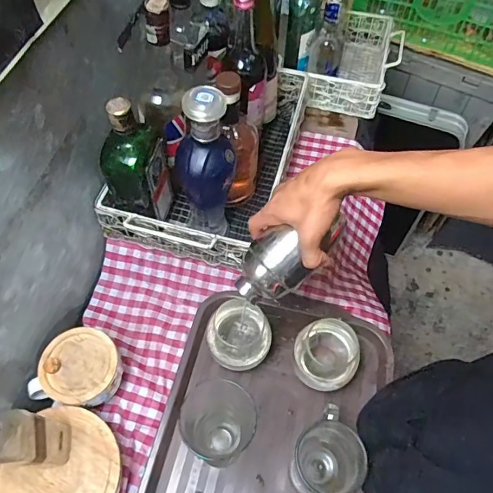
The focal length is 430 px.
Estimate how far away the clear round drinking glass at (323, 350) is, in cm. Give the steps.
Opposite edges: (326, 318), (326, 392)
Physical span ≈ 10.6 cm
Span in pixels = 392 − 318 = 74 px
Depth = focal length × physical span / span in pixels = 430 × 10.6 / 74 = 61.6 cm
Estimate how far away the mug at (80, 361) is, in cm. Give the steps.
Opposite edges: (28, 383), (120, 383)
Physical span ≈ 12.6 cm
Span in pixels = 120 − 28 = 92 px
Depth = focal length × physical span / span in pixels = 430 × 12.6 / 92 = 58.9 cm
